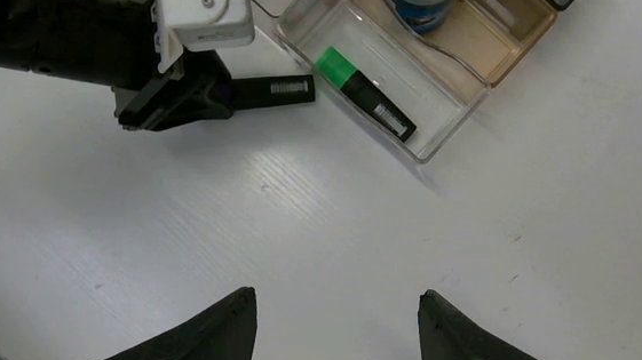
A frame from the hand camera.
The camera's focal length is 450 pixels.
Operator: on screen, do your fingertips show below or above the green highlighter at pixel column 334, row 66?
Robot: below
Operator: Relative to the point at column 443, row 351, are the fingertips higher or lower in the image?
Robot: higher
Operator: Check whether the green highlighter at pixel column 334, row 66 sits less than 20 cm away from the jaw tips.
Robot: no
